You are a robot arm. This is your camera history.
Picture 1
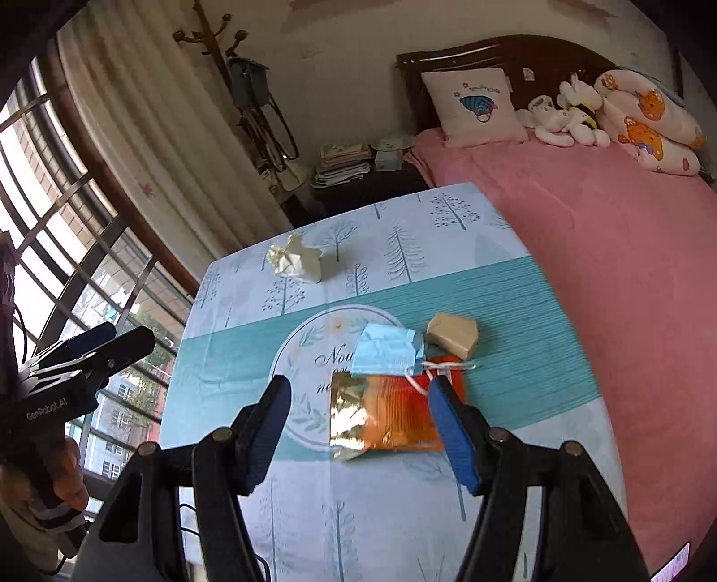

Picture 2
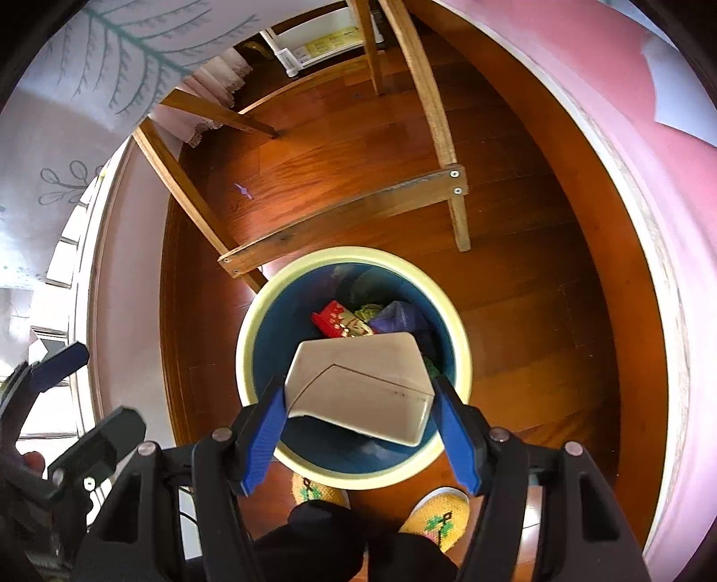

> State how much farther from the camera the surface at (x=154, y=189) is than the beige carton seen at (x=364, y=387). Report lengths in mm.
488mm
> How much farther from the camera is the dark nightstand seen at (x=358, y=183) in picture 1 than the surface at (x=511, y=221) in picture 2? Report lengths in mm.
588mm
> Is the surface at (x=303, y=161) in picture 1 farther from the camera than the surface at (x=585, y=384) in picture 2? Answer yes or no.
yes
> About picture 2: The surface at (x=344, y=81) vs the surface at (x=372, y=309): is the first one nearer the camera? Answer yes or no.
no
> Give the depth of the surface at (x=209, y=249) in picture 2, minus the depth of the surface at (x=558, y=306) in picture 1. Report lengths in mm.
364mm
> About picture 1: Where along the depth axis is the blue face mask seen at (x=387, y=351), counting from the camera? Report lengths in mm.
313mm
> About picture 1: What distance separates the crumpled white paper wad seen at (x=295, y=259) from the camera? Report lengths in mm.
414mm
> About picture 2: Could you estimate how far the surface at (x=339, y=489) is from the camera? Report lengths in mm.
443mm
